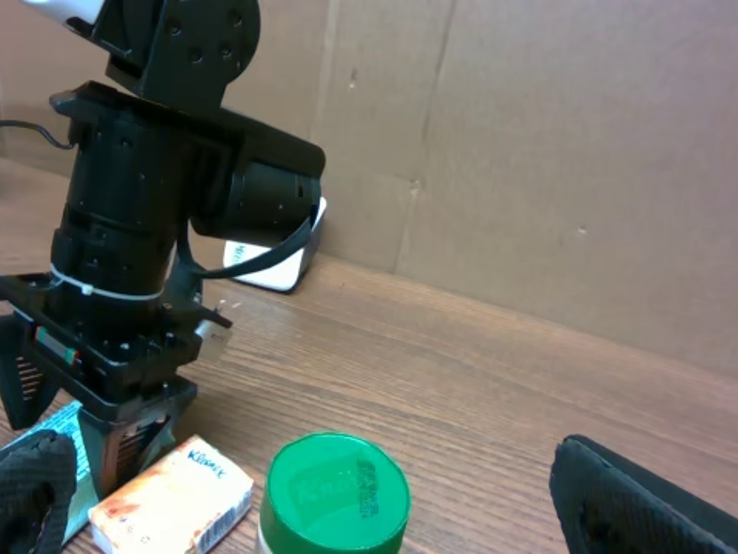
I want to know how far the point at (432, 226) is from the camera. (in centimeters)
62.7 cm
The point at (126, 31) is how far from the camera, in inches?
7.2 in
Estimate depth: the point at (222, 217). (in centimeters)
24.4 cm
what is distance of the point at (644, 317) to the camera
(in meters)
0.582 m
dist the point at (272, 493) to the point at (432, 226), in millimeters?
460 mm
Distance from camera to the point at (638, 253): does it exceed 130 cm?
nope
